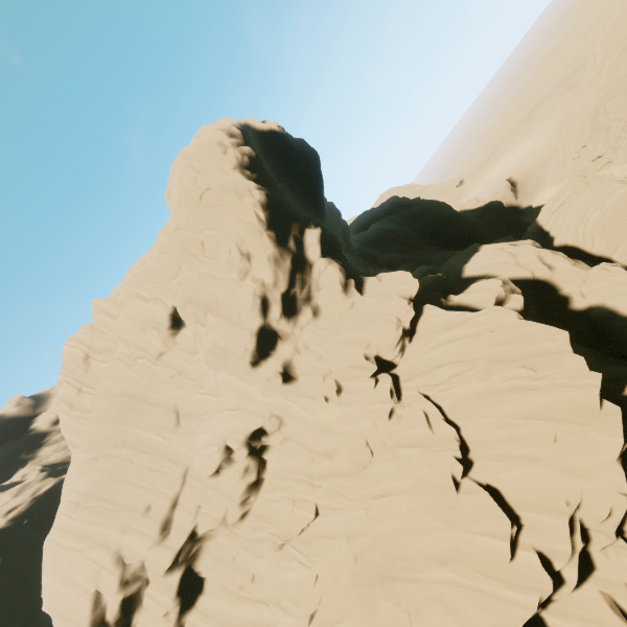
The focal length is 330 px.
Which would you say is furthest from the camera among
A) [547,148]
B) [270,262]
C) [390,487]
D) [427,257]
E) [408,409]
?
[547,148]

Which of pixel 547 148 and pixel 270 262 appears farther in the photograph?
pixel 547 148

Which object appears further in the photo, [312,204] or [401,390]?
[312,204]

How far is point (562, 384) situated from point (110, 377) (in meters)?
33.3

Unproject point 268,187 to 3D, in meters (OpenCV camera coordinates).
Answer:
(-3.19, -8.85, 23.28)

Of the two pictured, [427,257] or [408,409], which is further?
[427,257]

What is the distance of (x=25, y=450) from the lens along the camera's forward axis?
75231 mm

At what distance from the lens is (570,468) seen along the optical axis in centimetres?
1306

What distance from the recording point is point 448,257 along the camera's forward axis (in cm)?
3387

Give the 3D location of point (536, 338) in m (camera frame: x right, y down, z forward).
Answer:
(10.48, 1.13, 15.55)

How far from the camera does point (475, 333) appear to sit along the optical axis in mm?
17621

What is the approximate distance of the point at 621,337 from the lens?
20958mm

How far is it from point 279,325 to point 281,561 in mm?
14725

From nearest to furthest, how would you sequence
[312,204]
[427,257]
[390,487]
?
[390,487] < [312,204] < [427,257]

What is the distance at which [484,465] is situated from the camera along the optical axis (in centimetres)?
1481

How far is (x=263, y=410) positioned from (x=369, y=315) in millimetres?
9098

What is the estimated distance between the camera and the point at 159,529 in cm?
2338

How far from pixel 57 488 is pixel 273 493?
59155 millimetres

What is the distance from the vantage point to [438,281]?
78.5ft

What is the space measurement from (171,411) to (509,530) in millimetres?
23450

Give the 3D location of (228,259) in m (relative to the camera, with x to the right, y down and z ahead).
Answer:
(-5.38, -3.43, 21.15)

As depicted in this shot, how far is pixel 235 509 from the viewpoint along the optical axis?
23.0 m

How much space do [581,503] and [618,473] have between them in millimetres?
1727
